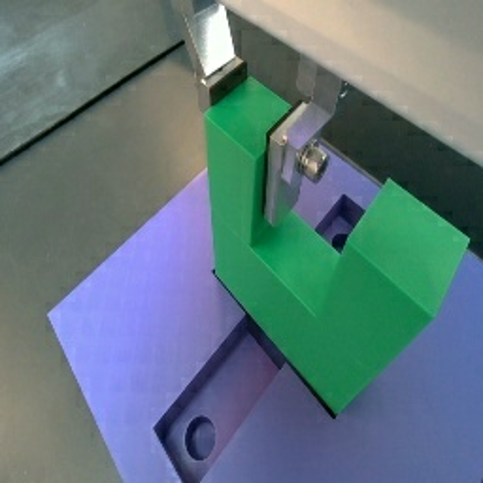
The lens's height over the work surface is 23 cm.
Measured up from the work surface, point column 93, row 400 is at 5 cm.
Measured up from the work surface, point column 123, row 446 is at 5 cm.
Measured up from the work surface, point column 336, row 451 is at 5 cm.
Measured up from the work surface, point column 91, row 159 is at 0 cm.
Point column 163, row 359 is 5 cm above the work surface.
